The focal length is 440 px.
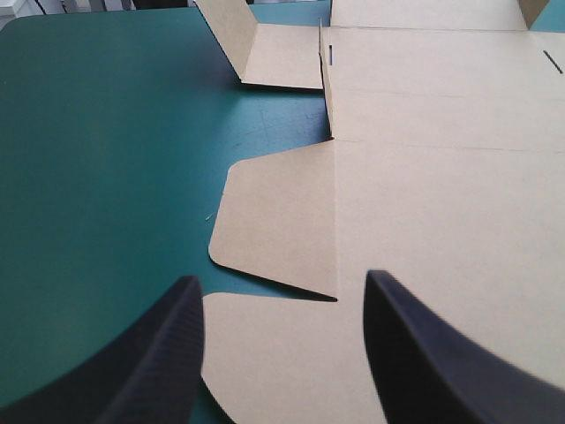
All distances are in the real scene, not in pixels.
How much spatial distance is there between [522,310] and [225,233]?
0.694 feet

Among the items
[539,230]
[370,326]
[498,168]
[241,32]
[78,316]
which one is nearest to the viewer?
[370,326]

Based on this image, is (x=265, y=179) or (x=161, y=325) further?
(x=265, y=179)

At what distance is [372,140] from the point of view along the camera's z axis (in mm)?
426

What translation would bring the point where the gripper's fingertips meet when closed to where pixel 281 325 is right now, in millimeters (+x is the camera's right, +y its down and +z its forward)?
(0, 56, 161)

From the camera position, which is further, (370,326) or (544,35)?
(544,35)

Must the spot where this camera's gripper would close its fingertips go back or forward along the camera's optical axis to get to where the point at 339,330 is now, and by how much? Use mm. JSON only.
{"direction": "forward", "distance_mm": 158}

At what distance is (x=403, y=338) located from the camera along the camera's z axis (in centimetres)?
8.7

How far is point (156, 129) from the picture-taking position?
44.5 cm

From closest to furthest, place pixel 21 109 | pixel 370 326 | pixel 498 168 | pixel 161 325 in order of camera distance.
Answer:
pixel 161 325
pixel 370 326
pixel 498 168
pixel 21 109

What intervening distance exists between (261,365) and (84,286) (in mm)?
137

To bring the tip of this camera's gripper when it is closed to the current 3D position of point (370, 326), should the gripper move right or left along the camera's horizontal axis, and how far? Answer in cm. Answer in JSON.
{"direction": "right", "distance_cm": 2.2}

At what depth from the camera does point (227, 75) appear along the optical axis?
526 mm

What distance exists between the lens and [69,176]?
1.287 ft

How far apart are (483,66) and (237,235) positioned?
1.277 ft

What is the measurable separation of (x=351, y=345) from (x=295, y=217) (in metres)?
0.11

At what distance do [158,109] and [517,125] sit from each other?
37.2cm

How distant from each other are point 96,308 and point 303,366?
14.1 cm

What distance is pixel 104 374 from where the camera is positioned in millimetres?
74

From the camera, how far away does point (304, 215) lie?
1.158ft

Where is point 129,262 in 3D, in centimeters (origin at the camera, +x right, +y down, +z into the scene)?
(-10.9, 5.3, 32.0)

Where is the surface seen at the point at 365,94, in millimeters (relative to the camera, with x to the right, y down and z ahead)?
(96, -107, 490)

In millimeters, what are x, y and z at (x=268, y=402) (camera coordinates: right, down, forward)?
(-6, 119, 247)

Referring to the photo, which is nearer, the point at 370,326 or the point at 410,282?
the point at 370,326

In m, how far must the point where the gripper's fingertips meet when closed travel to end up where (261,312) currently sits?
0.17

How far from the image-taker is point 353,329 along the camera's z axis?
0.28m

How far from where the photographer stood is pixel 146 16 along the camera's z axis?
25.76 inches
